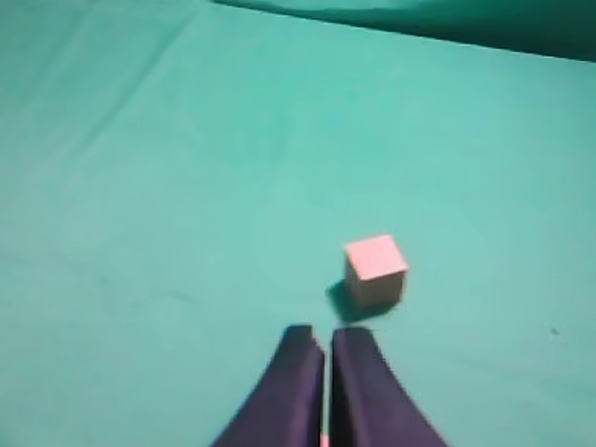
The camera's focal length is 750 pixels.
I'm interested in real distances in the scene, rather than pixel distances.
Please estimate how far the spot at x=96, y=273 lies from the spot at x=169, y=321. Round it. Answer: 6 centimetres.
Tell me whether the spot at x=96, y=273 is closer to the camera than the spot at x=474, y=138. Answer: Yes.
Can you tell if the spot at x=493, y=353 is more than 18 centimetres away from the camera? Answer: Yes.
Estimate depth: the spot at x=215, y=203. Round it. Answer: 53 centimetres.
